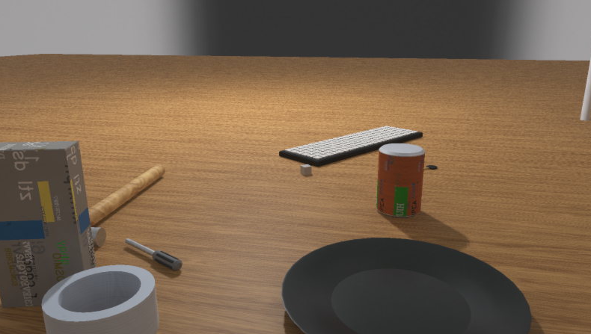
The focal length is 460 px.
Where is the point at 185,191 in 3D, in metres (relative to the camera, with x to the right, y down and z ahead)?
(-0.209, 0.047, 0.886)

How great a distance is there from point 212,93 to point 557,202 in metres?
1.714

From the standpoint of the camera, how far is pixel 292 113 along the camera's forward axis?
171.3cm

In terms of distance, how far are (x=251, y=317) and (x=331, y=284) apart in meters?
0.107

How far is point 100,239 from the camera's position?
0.662 m

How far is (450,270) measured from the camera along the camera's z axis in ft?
1.871

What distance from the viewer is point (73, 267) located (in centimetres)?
51.1

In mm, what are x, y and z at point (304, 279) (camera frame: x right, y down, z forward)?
(10, 132, 544)

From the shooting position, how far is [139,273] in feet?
1.617

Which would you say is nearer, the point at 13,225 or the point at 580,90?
the point at 13,225

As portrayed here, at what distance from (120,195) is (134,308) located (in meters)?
0.407

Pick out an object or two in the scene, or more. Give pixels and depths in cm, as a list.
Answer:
- box [36,217]: 49.2 cm
- plate [403,297]: 52.5 cm
- can [400,180]: 73.4 cm

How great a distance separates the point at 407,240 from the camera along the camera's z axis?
0.627 m

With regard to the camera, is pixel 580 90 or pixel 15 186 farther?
pixel 580 90

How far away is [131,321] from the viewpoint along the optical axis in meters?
0.435

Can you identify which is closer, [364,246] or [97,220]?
[364,246]

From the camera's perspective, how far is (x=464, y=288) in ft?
1.758

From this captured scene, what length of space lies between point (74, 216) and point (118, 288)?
0.298 feet
